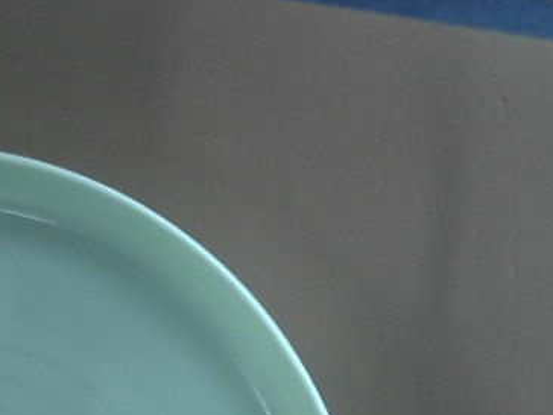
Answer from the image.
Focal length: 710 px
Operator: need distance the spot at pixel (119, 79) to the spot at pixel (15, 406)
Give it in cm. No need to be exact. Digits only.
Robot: 8
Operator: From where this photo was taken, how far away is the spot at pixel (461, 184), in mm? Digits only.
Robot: 166
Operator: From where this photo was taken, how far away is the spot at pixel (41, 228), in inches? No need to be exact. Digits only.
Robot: 6
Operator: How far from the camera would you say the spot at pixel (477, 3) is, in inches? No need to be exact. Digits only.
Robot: 7
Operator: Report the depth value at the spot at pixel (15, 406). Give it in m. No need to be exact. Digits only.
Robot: 0.15
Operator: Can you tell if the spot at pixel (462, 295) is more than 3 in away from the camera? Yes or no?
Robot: Yes
